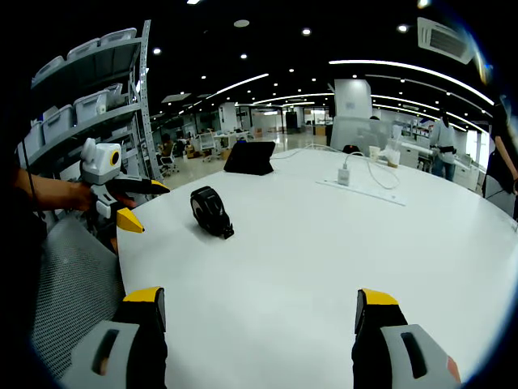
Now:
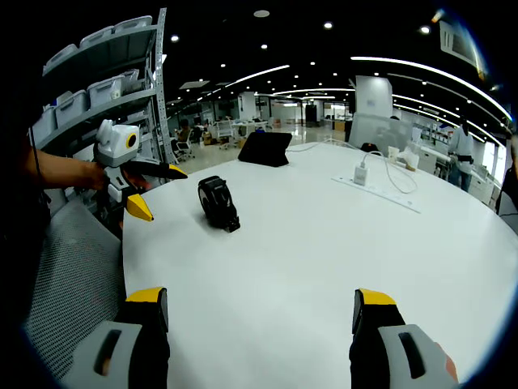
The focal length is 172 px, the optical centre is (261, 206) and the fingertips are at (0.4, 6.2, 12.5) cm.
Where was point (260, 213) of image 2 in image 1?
[251, 220]
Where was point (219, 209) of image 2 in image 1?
[212, 218]
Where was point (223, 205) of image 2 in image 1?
[217, 214]
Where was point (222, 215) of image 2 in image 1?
[215, 224]
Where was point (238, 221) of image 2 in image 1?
[231, 228]
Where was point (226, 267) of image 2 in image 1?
[224, 271]
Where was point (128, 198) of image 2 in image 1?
[117, 212]
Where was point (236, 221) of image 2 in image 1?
[230, 228]
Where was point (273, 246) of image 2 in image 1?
[268, 249]
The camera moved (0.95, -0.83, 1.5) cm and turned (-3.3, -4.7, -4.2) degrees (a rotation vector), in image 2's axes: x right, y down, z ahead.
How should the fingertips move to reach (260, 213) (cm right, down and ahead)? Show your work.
Same point in image 1: (251, 220)
Lens distortion: small
Corrected for the turn = (251, 220) rotated by (3.3, 4.7, 4.2) degrees = (264, 210)
Disparity in x = 264 − 260 = 4 px, too small to triangulate
Depth by eye ≈ 35.3 cm
Right of the camera = (x − centre x) × depth / focal length = (260 − 261) × 35.3 / 172 = -0.2 cm
Down from the camera = (y − centre y) × depth / focal length = (213 − 206) × 35.3 / 172 = 1.4 cm
From the fingertips = (right, down, depth) − fingertips = (-0.2, 1.4, 35.3) − (0.4, 6.2, 12.5) = (-0.6, -4.8, 22.8) cm
Between the fingers? no
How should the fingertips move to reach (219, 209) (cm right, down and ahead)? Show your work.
Same point in image 1: (212, 218)
Lens distortion: small
Corrected for the turn = (212, 218) rotated by (3.3, 4.7, 4.2) degrees = (227, 205)
Disparity in x = 227 − 219 = 8 px, too small to triangulate
Depth by eye ≈ 30.1 cm
Right of the camera ≈ -7.5 cm
Down from the camera ≈ 0.5 cm
From the fingertips = (right, down, depth) − fingertips = (-7.5, 0.5, 30.1) − (0.4, 6.2, 12.5) = (-7.9, -5.7, 17.6) cm
Between the fingers? no
